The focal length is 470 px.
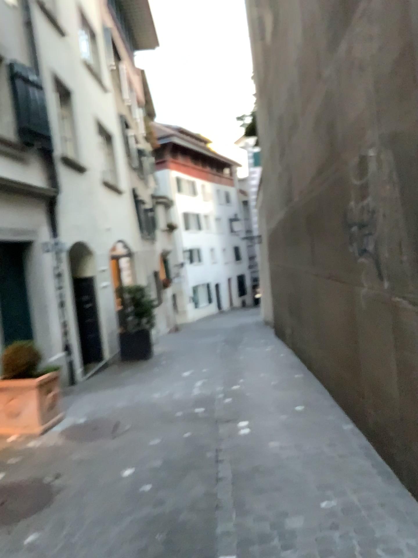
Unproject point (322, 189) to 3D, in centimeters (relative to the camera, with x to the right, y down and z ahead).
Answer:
(102, -74, 419)

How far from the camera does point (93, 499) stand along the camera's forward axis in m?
3.11

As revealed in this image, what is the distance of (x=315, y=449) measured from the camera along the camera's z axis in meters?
3.52

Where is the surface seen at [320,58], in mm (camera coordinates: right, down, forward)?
(931, -1778, 3896)

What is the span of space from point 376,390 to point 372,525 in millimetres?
873

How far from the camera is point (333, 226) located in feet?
12.8

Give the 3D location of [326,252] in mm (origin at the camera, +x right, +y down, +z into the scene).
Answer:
(1077, -182, 4258)

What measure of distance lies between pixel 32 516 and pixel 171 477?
932mm

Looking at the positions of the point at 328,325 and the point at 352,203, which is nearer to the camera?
the point at 352,203

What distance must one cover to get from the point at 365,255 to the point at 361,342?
26.8 inches

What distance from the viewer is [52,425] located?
488cm

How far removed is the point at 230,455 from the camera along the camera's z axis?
3.60 meters

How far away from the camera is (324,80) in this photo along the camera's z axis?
3762 mm

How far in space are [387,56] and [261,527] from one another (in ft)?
8.38

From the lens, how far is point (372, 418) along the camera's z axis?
3221 millimetres

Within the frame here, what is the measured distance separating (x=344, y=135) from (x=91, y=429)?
3522 mm

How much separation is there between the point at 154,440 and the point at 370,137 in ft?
9.87

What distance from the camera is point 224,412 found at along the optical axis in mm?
4730

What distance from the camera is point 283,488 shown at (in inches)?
117
